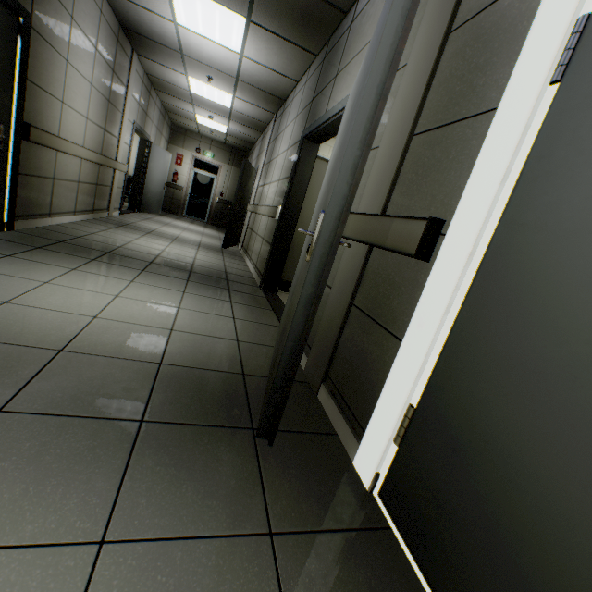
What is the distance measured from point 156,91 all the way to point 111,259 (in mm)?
6883

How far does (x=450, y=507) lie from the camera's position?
939 millimetres

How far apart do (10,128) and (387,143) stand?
12.4ft

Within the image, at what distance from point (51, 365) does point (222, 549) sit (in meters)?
1.20

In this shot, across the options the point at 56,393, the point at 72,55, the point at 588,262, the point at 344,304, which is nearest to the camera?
the point at 588,262

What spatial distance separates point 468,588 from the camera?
2.76ft

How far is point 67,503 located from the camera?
900mm

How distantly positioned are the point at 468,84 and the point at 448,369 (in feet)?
4.00

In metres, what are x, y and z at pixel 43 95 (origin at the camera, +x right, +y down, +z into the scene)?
(-2.94, -2.33, 3.44)

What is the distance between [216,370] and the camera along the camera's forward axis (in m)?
1.86

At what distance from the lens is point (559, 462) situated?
712 millimetres

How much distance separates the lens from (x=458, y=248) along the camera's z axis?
1118mm

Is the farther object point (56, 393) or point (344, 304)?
point (344, 304)

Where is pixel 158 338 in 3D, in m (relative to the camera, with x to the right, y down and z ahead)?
(-0.94, 0.29, 2.04)

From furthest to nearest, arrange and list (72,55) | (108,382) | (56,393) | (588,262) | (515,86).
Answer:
(72,55), (108,382), (56,393), (515,86), (588,262)

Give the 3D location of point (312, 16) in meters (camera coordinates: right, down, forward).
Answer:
(0.19, -3.21, 3.39)

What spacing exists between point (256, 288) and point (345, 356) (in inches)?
107

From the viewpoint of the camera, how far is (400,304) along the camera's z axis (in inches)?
54.6

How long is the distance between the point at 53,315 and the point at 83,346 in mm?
442

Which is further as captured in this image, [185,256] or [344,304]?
[185,256]

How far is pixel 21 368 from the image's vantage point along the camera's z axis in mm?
1380

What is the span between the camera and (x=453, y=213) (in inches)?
47.5
